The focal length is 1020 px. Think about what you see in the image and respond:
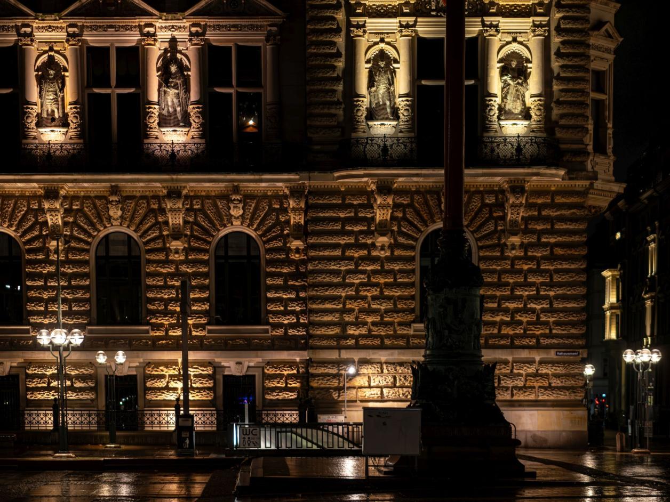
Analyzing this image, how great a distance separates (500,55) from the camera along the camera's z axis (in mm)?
33938

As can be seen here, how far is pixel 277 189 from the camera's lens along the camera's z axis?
33969 mm

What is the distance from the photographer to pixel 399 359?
33.5 metres

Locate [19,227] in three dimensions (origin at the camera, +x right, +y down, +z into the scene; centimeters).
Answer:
(-1054, -78, 3422)

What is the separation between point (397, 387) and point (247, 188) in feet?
26.9

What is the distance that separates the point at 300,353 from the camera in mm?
33750

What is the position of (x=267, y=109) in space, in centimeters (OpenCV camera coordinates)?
(-227, -475, 3438)

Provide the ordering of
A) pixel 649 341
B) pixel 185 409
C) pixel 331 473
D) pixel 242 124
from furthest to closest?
1. pixel 649 341
2. pixel 242 124
3. pixel 185 409
4. pixel 331 473

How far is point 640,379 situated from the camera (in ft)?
120

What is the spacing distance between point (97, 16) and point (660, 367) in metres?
39.7

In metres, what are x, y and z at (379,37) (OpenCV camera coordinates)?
(1.47, -7.07, 33.91)

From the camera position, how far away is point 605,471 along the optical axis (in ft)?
82.0

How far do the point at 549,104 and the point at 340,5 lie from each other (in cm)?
767

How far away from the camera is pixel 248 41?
113ft

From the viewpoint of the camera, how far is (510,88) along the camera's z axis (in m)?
33.8

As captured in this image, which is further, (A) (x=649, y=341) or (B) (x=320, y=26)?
(A) (x=649, y=341)

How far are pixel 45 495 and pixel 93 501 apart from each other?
1554 mm

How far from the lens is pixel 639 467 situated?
26969mm

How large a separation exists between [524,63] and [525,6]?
188 centimetres

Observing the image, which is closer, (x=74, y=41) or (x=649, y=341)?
(x=74, y=41)

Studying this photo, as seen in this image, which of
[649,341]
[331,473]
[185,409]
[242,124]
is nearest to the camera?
[331,473]

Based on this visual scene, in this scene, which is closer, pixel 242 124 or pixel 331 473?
pixel 331 473

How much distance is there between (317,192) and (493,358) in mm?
7980
